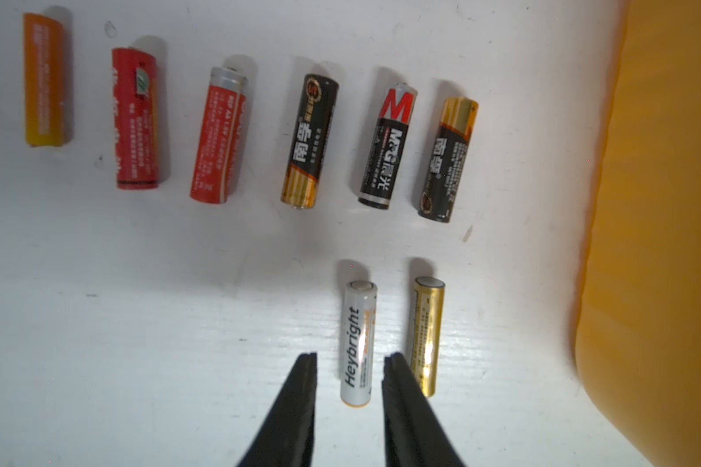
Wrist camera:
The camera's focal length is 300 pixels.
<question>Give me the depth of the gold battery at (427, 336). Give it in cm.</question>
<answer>12.9</answer>
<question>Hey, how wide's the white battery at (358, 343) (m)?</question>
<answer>0.014</answer>
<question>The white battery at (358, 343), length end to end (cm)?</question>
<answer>5.2</answer>
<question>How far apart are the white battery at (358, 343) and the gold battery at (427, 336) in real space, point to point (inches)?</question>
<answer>1.2</answer>
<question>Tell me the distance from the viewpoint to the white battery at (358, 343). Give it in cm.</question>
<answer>12.5</answer>
